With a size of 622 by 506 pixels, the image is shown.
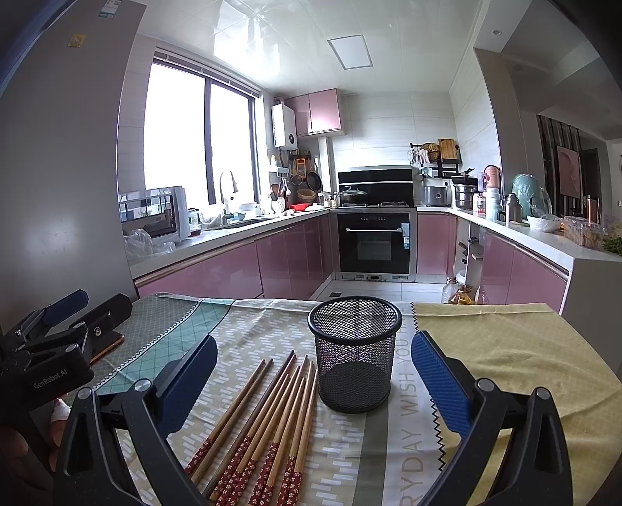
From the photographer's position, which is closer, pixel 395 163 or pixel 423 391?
pixel 423 391

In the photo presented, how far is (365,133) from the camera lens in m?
2.576

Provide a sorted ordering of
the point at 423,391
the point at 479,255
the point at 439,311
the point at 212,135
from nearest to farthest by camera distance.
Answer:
1. the point at 423,391
2. the point at 439,311
3. the point at 479,255
4. the point at 212,135

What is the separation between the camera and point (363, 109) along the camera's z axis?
2.474 metres

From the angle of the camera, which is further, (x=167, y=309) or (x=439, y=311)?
(x=167, y=309)

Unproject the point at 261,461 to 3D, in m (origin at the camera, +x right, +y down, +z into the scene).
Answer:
(-0.045, 0.173, 0.160)

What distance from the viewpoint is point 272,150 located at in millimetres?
2400

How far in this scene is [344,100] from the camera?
250.4 centimetres

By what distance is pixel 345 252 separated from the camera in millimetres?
2576

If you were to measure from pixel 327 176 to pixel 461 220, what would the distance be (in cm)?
173.3

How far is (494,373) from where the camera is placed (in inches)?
8.44

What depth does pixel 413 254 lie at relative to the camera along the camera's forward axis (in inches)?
91.29

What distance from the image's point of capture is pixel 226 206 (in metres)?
1.689

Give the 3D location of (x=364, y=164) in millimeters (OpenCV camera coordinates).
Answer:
(652, -1292, 2704)

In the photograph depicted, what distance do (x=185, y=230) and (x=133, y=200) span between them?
0.290m

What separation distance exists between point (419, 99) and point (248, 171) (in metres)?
2.283

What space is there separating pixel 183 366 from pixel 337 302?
0.200 m

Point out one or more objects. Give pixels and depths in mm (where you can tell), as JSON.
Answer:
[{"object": "black mesh cup", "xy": [355, 354]}, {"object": "chopsticks", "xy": [267, 422], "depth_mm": 205}]
